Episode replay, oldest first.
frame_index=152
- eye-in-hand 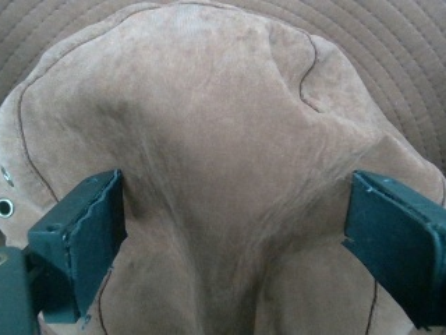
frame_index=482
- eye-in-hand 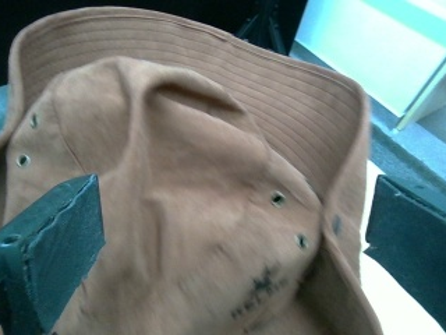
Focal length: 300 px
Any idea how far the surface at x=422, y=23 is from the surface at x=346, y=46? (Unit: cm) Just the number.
30.4
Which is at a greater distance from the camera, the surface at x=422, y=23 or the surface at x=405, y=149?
surface at x=405, y=149
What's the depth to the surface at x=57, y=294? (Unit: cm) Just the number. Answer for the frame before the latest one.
6.4
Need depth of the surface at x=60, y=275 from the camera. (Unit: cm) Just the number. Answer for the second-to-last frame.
6.3
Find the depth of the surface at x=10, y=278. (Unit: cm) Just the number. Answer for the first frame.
5.4
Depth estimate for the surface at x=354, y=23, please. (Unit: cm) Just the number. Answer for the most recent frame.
134.3
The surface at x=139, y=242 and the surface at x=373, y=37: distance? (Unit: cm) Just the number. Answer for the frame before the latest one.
17.8
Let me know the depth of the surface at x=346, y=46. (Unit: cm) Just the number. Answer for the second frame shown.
141.3
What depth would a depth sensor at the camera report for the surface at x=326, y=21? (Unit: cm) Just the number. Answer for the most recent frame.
142.1
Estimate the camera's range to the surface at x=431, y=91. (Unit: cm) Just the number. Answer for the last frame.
129.0
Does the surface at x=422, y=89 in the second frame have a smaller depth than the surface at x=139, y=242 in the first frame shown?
No
